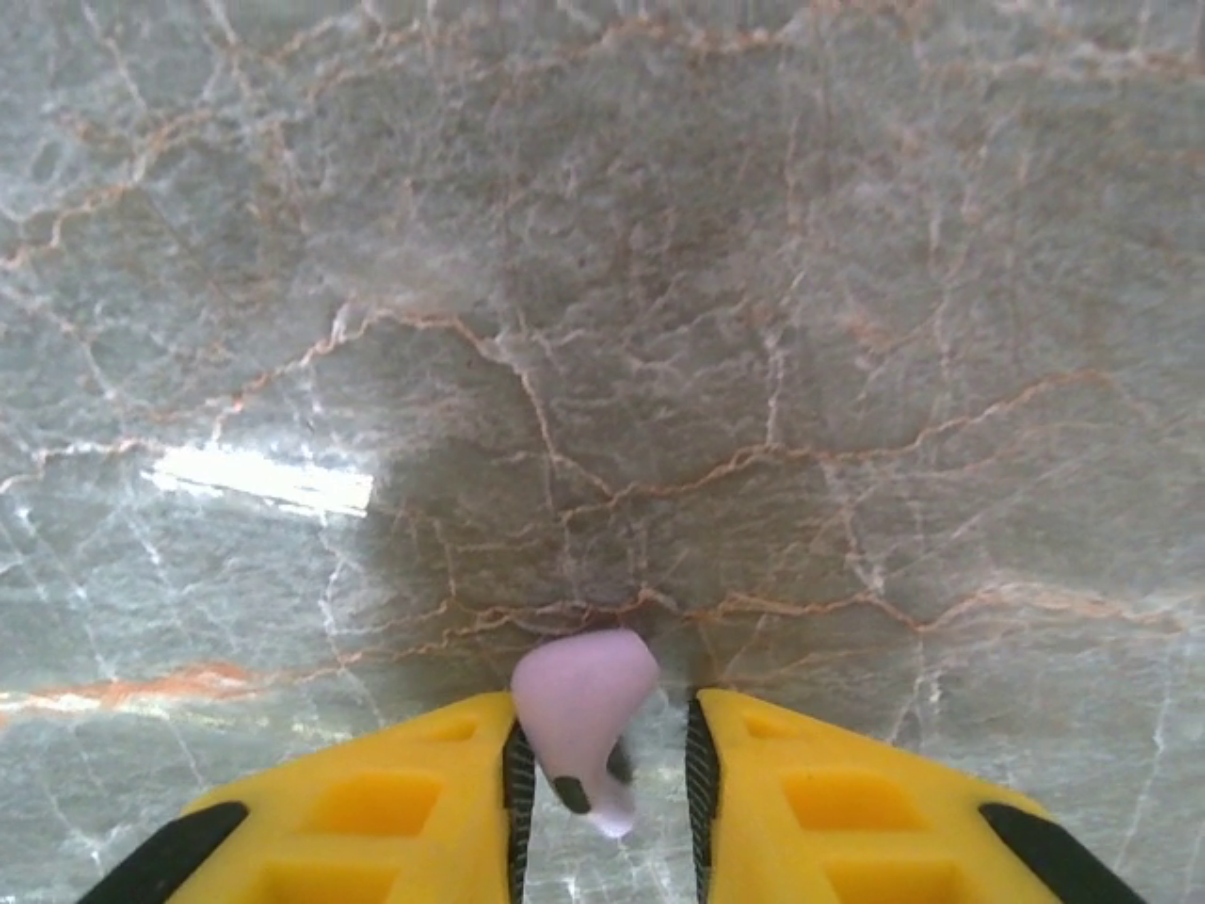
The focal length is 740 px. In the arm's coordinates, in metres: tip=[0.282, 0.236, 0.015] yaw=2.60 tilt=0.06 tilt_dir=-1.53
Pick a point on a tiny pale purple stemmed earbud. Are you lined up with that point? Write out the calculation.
Tiny pale purple stemmed earbud: pixel (578, 688)
Spot straight below the gripper: (613, 722)
Offset right in the image ≈ -0.004 m
Offset up in the image ≈ 0.010 m
Image right, in the arm's axes = (cos(yaw), sin(yaw)) = (cos(2.60), sin(2.60)) = (-0.857, 0.516)
Image up, in the arm's axes = (-sin(yaw), cos(yaw)) = (-0.516, -0.857)
Move = offset right * image right + offset up * image up = -0.004 * (-0.857, 0.516) + 0.010 * (-0.516, -0.857) = (-0.002, -0.011) m
Goal = tip + move = (0.282, 0.236) + (-0.002, -0.011) = (0.280, 0.225) m
Length of the move = sqrt((-0.002)^2 + (-0.011)^2) = 0.011 m
Lined up (within 0.02 m)? 0.011 < 0.02, so yes
